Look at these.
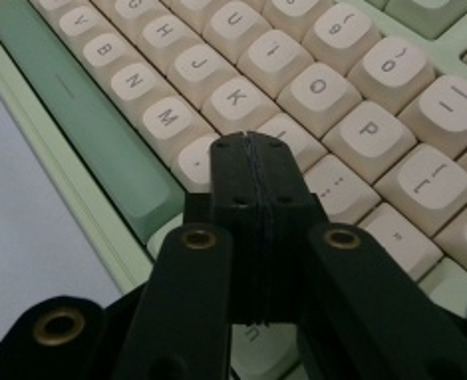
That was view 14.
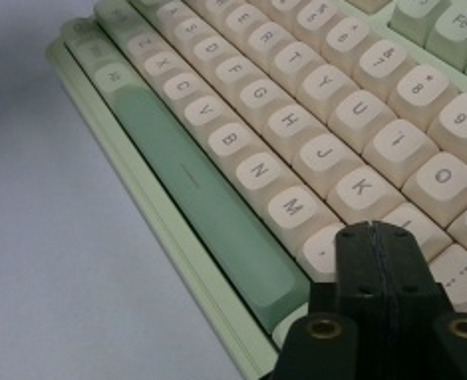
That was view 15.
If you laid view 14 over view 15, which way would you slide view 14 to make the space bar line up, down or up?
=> down
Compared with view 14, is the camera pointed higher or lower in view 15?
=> higher
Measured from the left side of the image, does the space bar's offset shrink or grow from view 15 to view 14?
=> shrink
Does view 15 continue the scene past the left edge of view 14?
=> yes
